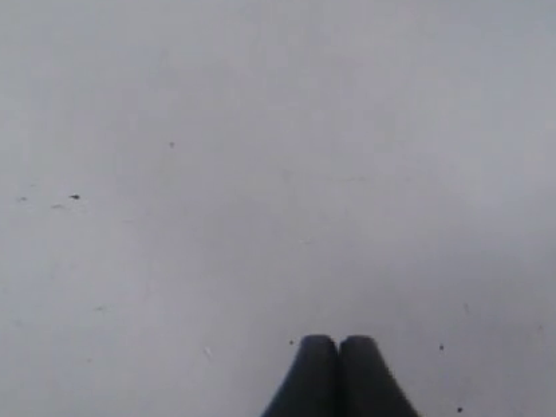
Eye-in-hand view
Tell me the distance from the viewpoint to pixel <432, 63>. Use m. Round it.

around 0.20 m

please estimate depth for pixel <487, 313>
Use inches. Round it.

around 7 in

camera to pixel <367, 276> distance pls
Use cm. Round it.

around 17 cm

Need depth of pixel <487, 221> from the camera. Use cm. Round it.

around 18 cm

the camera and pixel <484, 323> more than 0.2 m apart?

no

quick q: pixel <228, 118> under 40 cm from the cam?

yes

